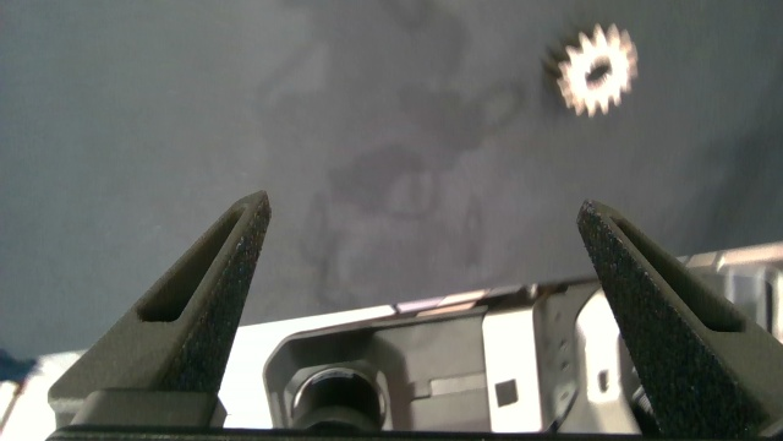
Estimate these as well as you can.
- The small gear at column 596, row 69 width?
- 1.7 inches
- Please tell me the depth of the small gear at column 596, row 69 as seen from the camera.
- 8.7 inches
